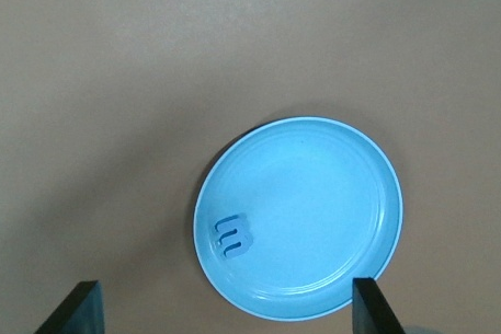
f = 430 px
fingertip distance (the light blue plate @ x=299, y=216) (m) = 0.252
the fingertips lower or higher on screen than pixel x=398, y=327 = higher
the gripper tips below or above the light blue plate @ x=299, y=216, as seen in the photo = below
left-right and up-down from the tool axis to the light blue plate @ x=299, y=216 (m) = 0.055 to the right, 0.051 down
